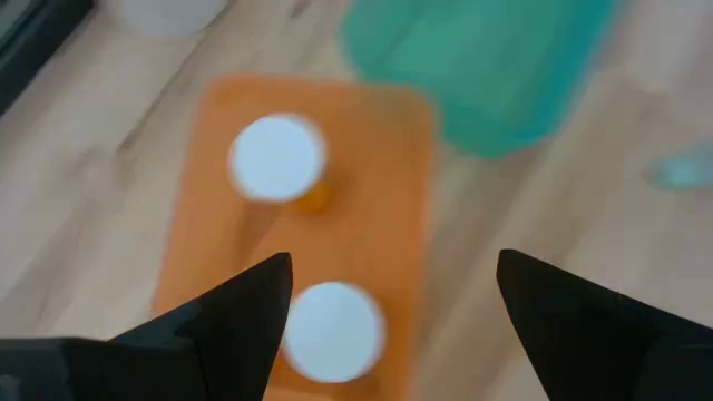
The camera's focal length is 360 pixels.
Along the line the hand is pointing, how far ahead of the fingertips does the white cap located at (279, 157) lie?
Answer: About 8.1 centimetres
What side-to-side motion aligns the claw with the white cap located at (279, 157)?
Answer: Left: 5.1 centimetres
Should the arm shift up or down, in the image from its camera, to be aimed at the white cap located at (279, 157)?
Answer: Up
